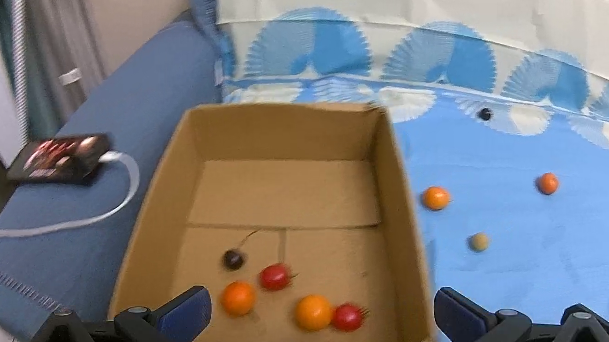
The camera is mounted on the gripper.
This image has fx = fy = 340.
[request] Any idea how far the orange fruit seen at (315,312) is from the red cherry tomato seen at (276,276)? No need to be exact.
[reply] 64 mm
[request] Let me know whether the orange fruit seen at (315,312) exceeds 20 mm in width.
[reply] Yes
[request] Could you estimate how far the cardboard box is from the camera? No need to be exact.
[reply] 507 mm
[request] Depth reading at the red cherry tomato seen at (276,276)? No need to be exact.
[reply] 372 mm
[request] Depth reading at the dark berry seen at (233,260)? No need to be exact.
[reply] 392 mm
